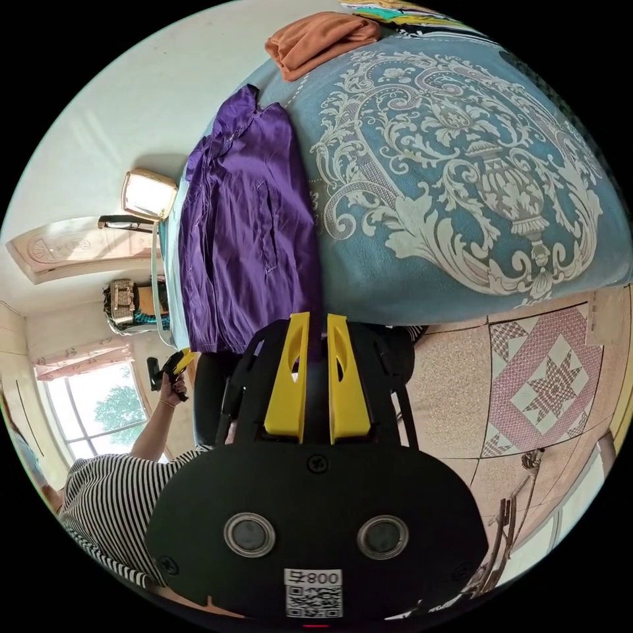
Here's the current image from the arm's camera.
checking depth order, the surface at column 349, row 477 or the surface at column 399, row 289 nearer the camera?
surface at column 349, row 477
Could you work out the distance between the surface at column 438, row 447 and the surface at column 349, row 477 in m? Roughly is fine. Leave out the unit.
1.06
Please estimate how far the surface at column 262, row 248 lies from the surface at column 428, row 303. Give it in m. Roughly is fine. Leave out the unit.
0.28
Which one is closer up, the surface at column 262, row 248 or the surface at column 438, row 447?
surface at column 262, row 248
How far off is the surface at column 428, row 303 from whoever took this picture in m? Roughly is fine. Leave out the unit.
0.18
